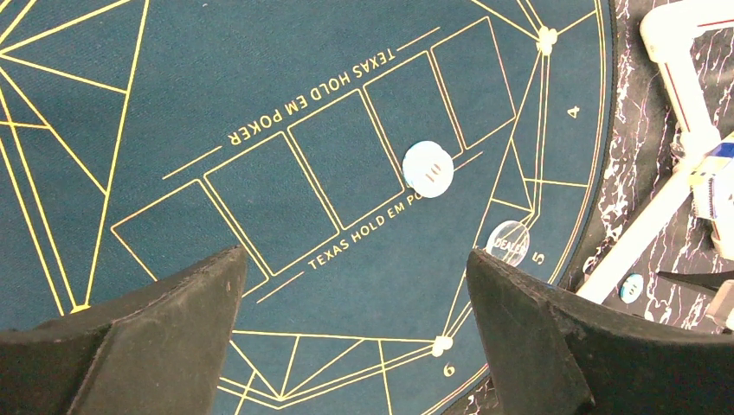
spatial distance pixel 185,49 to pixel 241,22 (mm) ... 37
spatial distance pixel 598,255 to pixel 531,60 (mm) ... 256
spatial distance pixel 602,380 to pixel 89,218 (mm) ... 258
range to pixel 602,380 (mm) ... 66
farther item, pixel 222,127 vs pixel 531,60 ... pixel 531,60
